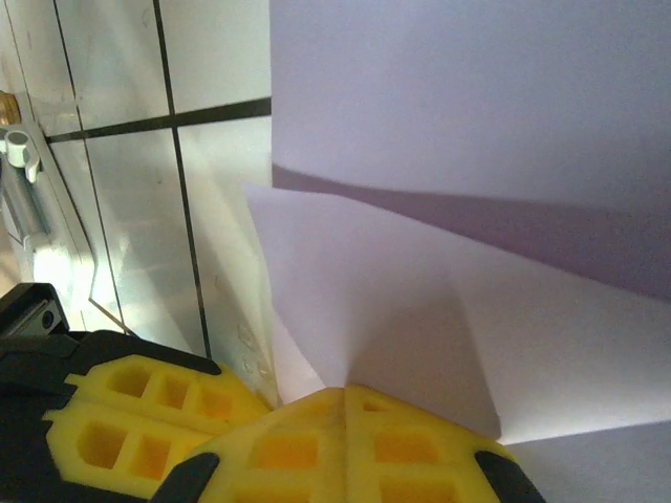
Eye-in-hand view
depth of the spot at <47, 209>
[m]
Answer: 0.235 m
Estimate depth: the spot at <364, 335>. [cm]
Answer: 8.7 cm
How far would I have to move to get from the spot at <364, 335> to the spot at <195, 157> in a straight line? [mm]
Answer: 74 mm
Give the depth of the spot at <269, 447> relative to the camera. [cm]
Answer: 7.1 cm
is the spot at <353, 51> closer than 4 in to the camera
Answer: Yes
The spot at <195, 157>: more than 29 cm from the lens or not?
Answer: No
